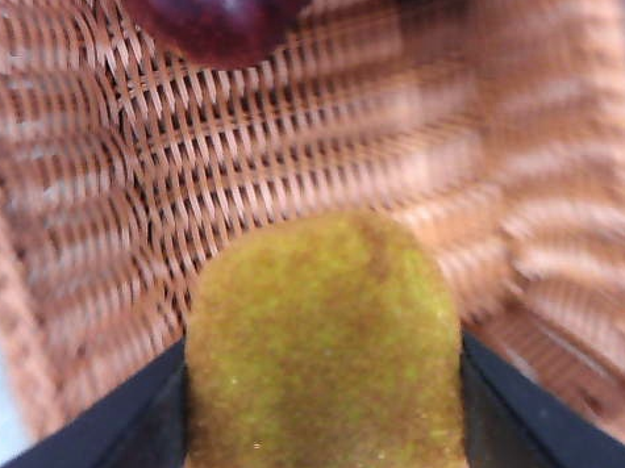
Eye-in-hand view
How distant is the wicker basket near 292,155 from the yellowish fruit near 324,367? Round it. Just about 14 centimeters.
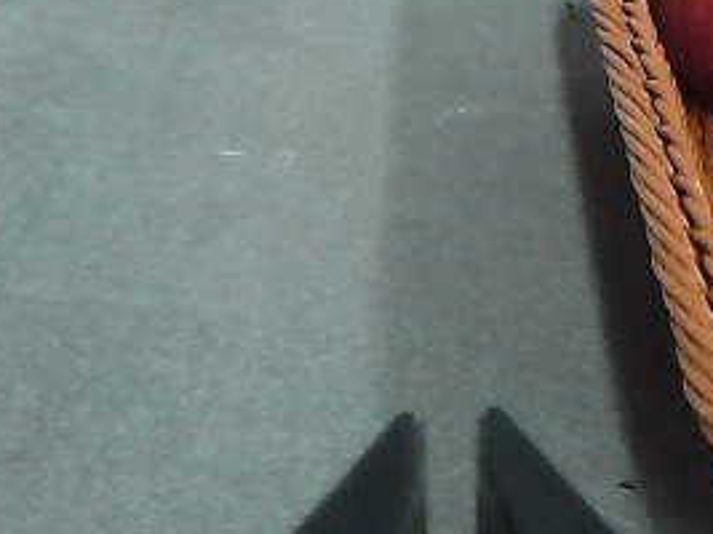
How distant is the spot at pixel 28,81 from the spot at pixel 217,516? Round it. Just about 19 centimeters.
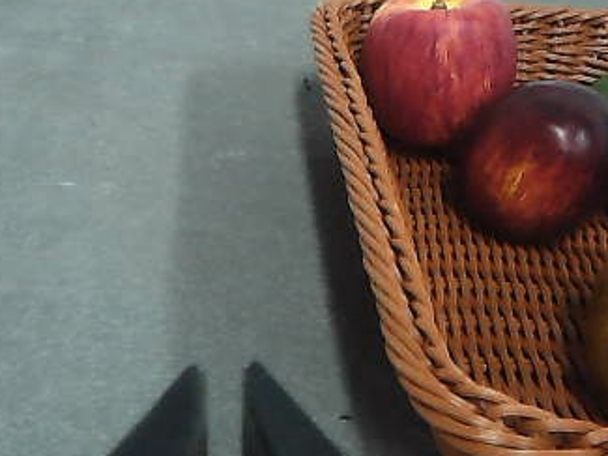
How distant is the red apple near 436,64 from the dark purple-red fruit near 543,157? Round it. Just about 7 centimeters.
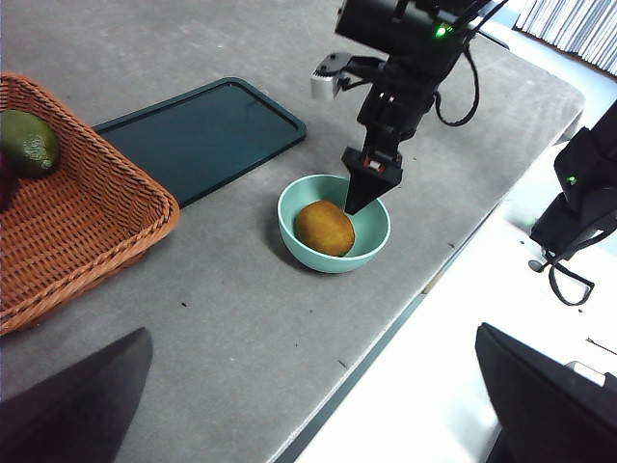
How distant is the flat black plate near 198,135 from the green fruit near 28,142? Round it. Just about 19 centimeters.
